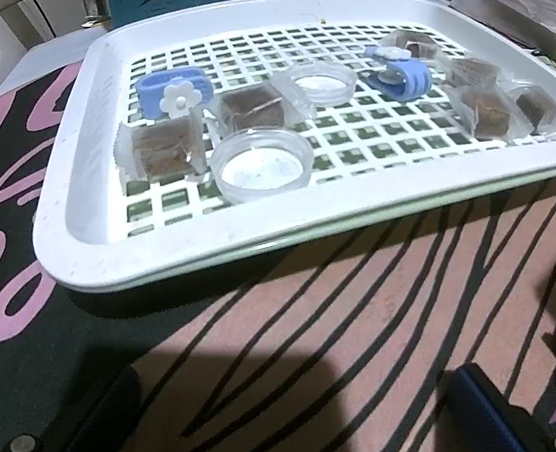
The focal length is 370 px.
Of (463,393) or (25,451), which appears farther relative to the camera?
(463,393)

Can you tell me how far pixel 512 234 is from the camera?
5.84 inches

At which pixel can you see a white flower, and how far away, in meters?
(172, 92), 0.181 meters

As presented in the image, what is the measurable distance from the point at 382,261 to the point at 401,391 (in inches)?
2.07

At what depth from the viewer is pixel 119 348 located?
12.1 cm

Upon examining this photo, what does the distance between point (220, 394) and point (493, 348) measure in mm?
98

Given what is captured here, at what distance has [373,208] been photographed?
110 mm

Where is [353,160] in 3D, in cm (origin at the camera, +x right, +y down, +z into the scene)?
(3.4, -3.0, 16.4)

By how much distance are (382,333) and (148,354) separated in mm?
82

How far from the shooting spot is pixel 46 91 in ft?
0.884

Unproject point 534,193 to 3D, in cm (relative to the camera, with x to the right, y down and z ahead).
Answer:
(13.8, -2.1, 16.6)

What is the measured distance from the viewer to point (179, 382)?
0.112m

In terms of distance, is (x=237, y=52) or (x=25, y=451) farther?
(x=237, y=52)

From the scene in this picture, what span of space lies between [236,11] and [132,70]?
10.2cm

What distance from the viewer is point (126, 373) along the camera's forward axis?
0.099m

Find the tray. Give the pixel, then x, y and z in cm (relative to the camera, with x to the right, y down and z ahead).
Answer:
(57, 225), at (-7.7, -0.2, 11.3)

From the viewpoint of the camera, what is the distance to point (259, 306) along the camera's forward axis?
13.1 centimetres

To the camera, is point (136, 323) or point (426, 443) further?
point (136, 323)

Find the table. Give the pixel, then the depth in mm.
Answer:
(275, 334), 123 mm

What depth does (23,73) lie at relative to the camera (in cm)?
33.9
